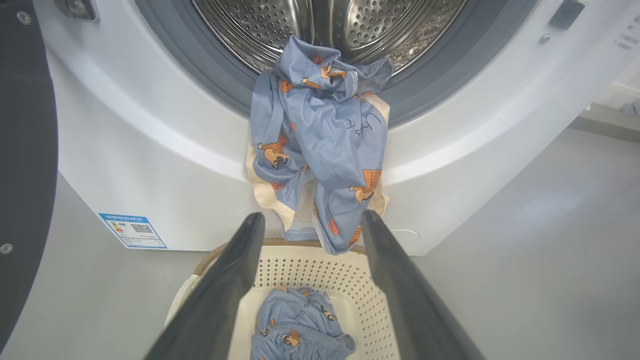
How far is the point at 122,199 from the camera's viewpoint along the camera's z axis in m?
0.314

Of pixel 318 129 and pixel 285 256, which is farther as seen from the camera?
pixel 285 256

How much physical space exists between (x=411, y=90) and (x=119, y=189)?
36.7 cm

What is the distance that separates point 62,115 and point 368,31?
1.707 ft

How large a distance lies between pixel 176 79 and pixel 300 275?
34.6 centimetres

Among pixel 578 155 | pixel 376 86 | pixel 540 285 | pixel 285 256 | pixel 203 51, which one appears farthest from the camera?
pixel 578 155

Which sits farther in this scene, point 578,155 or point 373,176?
point 578,155

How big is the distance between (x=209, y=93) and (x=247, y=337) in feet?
1.200

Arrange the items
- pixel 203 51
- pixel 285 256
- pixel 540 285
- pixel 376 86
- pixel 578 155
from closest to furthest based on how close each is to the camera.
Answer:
pixel 203 51, pixel 376 86, pixel 285 256, pixel 540 285, pixel 578 155

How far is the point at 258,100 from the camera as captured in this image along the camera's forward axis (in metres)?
0.239

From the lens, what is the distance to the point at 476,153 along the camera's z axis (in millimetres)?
290

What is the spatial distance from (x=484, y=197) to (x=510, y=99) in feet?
0.559

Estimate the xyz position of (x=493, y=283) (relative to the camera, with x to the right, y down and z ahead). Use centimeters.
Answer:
(39.2, 24.5, 52.7)

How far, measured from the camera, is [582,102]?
0.789 feet

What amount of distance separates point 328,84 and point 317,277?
32.7 cm

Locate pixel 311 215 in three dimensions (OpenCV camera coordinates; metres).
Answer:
(-0.008, 0.051, 0.297)

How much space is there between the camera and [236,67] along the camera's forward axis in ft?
0.855

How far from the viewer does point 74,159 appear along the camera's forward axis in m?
0.257

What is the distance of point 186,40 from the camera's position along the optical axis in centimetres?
20.3

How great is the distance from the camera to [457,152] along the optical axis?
0.292m

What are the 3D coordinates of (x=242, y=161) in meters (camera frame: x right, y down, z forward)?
(-0.092, -0.015, 0.298)

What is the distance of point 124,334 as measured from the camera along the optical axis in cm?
36.9

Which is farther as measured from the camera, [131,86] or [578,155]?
[578,155]
